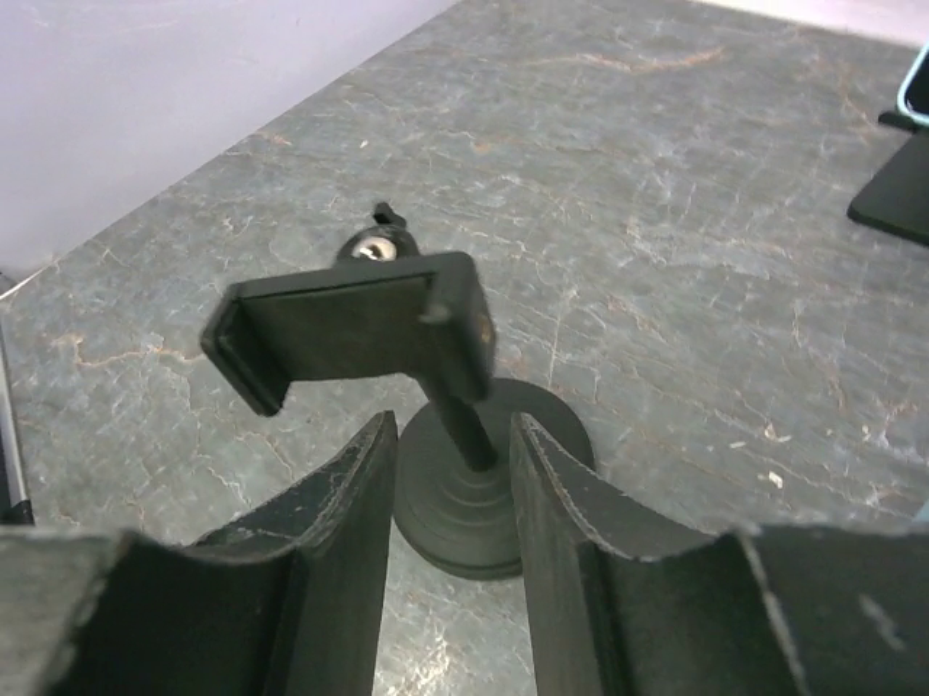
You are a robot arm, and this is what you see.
1. Give the along-axis distance from the fingertip plane to the small black wedge stand located at x=891, y=203. (in inches) Answer in JSON.
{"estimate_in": 7.9}
2. Does the end effector have to travel left to line up with the small black wedge stand located at x=891, y=203? Answer in JSON.
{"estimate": false}
